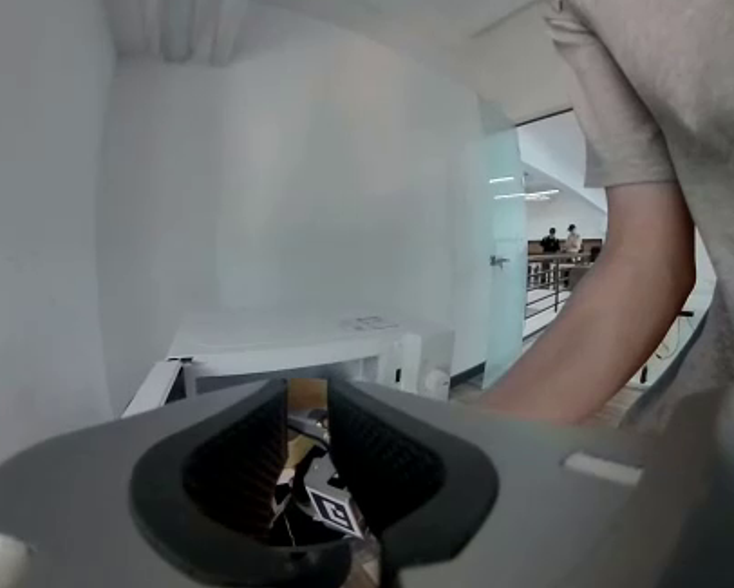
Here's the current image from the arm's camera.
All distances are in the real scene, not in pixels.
> If I drew a straight line from the spot at pixel (420,42) to the spot at pixel (550,308), how long would it be?
~3.49 meters
> Answer this for the image: the spot at pixel (250,362) closer to the camera than the spot at pixel (545,272)? Return a boolean.
True
> How much distance lies between the spot at pixel (454,306) and the spot at pixel (545,185), point to point?
Just about 3.11 meters.
> Can you tell how much farther the camera is from the spot at pixel (454,306) than from the spot at pixel (65,111)?
1.54 meters more distance.
> Depth estimate for the spot at pixel (420,42), please.
Approximately 1.74 meters.
> How far is the spot at pixel (550,308) from where the picture was taken?
About 3.54 meters from the camera.
> Range to the spot at pixel (545,185)?
That's 3.62 meters.
